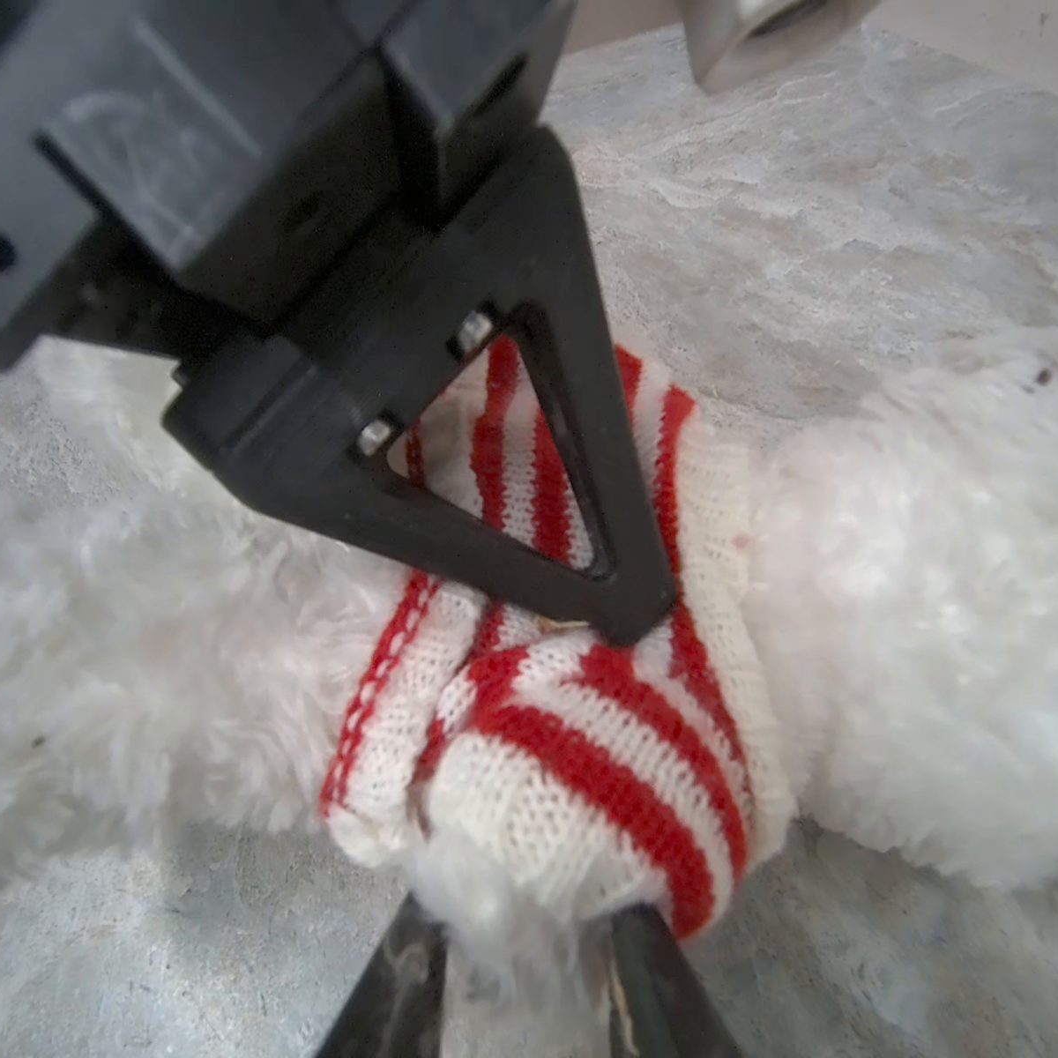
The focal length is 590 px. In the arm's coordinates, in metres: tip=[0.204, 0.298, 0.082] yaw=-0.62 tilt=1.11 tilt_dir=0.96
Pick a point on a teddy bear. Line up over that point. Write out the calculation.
Teddy bear: at (1017, 648)
Where the gripper would land: (506, 910)
Error right in the image ≈ 0.091 m
Error up in the image ≈ 0.036 m
Image right, in the arm's axes = (cos(yaw), sin(yaw)) = (cos(-0.62), sin(-0.62)) = (0.814, -0.581)
Image up, in the arm's axes = (-sin(yaw), cos(yaw)) = (0.581, 0.814)
Move = error right × image right + error up × image up = 0.091 × (0.814, -0.581) + 0.036 × (0.581, 0.814) = (0.095, -0.024) m
Target = tip + move = (0.204, 0.298) + (0.095, -0.024) = (0.299, 0.274) m
Length of the move = √(0.095² + (-0.024)²) = 0.098 m
Lined up already (within 0.02 m)? 0.098 ≥ 0.02, so no
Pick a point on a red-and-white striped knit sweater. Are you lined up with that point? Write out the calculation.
Red-and-white striped knit sweater: at (594, 758)
Where the gripper would land: (506, 910)
Error right in the image ≈ 0.013 m
Error up in the image ≈ 0.016 m
Image right, in the arm's axes = (cos(yaw), sin(yaw)) = (cos(-0.62), sin(-0.62)) = (0.814, -0.581)
Image up, in the arm's axes = (-sin(yaw), cos(yaw)) = (0.581, 0.814)
Move = error right × image right + error up × image up = 0.013 × (0.814, -0.581) + 0.016 × (0.581, 0.814) = (0.020, 0.005) m
Target = tip + move = (0.204, 0.298) + (0.020, 0.005) = (0.224, 0.303) m
Length of the move = √(0.020² + 0.005²) = 0.021 m
Lined up (within 0.02 m)? 0.021 ≥ 0.02, so no
